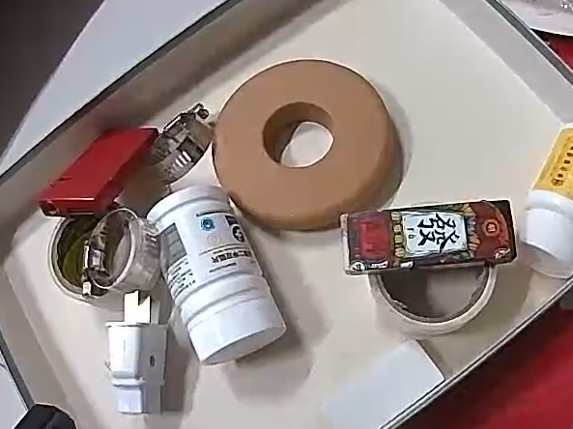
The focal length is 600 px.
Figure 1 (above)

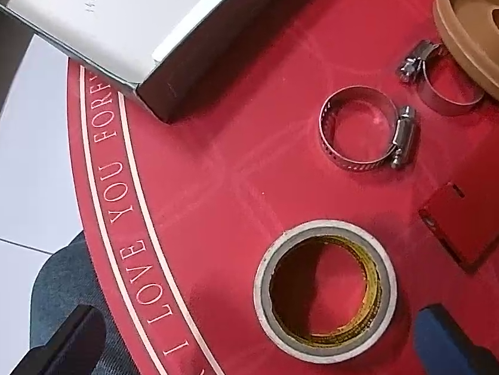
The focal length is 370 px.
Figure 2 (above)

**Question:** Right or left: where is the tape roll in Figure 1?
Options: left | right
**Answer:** right

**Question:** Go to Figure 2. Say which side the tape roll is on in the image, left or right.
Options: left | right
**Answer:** right

